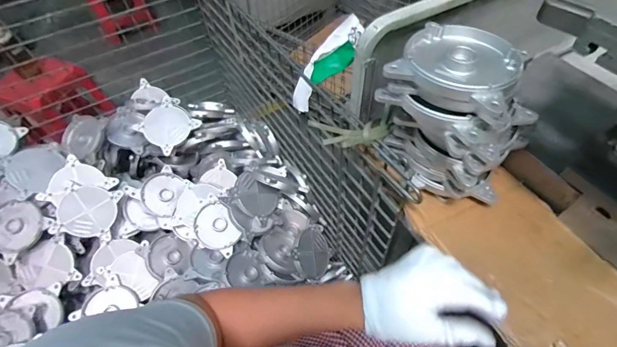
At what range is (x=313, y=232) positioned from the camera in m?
0.971

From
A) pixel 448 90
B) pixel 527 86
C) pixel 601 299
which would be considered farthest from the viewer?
pixel 527 86

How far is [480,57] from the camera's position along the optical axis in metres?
0.426

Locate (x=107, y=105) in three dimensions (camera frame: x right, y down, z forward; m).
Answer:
(-0.724, -0.245, 1.214)

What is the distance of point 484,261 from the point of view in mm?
496

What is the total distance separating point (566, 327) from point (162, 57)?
128.4cm

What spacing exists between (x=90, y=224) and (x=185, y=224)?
0.242 m

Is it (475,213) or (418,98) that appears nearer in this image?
(418,98)

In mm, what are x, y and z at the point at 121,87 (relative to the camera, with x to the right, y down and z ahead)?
(-658, -303, 1185)

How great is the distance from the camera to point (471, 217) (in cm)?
53.9

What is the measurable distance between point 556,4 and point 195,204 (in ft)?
2.993

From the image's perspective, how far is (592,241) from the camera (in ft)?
1.606

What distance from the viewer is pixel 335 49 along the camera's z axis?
627 mm

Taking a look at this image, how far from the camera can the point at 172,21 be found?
3.655 ft

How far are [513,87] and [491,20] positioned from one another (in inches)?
12.74

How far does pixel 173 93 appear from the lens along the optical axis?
49.66 inches

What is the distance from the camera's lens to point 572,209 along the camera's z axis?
49.9cm

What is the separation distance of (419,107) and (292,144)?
21.74 inches

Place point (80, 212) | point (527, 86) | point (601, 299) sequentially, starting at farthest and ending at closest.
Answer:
point (80, 212), point (527, 86), point (601, 299)

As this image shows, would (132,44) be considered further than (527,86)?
Yes

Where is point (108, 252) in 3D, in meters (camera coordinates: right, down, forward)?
(-0.550, 0.216, 0.924)

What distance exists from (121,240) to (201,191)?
0.251 meters
